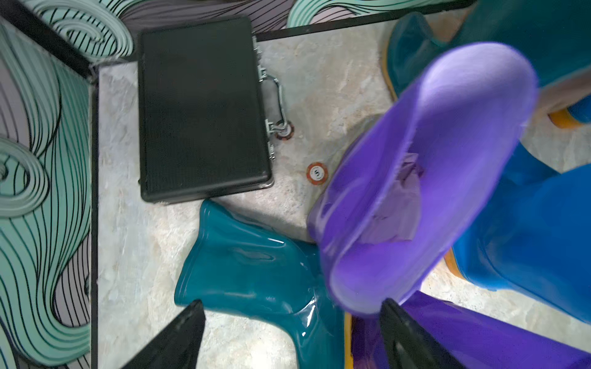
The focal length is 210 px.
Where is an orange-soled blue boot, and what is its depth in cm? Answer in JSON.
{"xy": [253, 273], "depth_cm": 32.3}
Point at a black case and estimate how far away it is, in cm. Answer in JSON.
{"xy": [204, 140], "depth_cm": 33.2}
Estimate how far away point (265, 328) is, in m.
0.341
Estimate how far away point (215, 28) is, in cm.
36.9
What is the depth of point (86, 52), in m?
0.432
